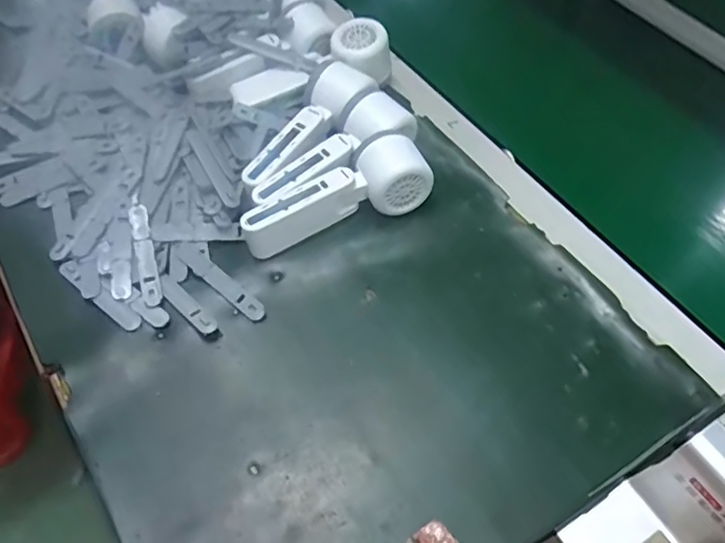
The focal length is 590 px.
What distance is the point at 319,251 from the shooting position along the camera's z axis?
504mm

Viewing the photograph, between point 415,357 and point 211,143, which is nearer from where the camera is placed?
point 415,357

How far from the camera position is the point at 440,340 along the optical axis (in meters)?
0.473

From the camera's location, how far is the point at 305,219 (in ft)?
1.605

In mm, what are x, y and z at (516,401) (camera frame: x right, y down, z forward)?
(117, 99, 447)

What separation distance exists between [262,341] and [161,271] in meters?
0.103

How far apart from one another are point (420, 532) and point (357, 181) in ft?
0.903

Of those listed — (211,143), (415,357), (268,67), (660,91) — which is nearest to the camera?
(415,357)

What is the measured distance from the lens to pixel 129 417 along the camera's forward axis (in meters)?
0.416

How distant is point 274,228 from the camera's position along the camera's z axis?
0.477 meters

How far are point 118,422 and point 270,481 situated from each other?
115 millimetres

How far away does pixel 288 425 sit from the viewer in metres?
0.428

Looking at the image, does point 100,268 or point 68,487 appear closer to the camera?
point 100,268

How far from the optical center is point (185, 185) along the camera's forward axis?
1.676 feet

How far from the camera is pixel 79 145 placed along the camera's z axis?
1.782 feet

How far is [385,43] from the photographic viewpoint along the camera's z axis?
0.586 m

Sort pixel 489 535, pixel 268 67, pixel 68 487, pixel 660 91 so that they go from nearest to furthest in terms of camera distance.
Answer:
pixel 489 535
pixel 268 67
pixel 68 487
pixel 660 91

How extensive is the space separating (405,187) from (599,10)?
1.070m

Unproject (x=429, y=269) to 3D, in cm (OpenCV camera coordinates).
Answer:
(5.8, -0.2, 50.5)

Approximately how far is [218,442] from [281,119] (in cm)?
31.3

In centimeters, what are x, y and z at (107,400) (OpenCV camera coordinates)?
(-18.0, 9.1, 41.7)

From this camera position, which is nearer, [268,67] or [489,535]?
[489,535]

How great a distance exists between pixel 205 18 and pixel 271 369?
1.218ft
